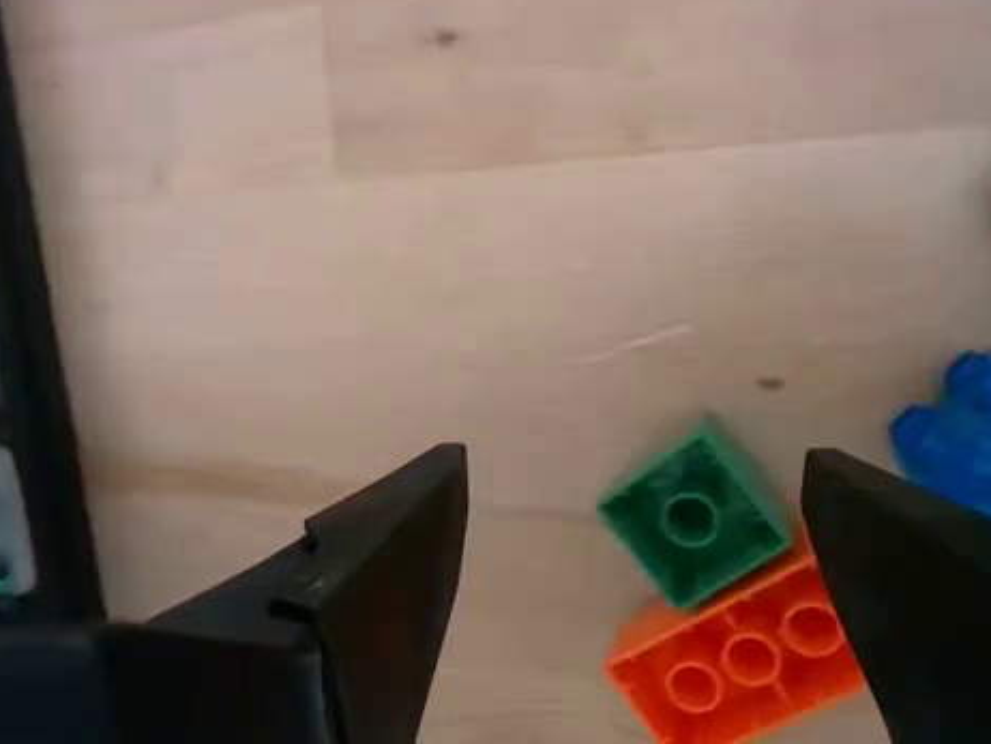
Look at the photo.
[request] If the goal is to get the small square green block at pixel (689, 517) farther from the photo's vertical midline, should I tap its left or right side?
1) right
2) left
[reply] 2
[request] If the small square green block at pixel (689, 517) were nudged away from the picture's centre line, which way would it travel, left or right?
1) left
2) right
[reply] 2
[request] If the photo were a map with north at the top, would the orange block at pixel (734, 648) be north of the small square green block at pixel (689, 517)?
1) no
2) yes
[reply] 1
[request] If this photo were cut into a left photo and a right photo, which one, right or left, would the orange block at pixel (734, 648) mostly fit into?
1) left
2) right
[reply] 2
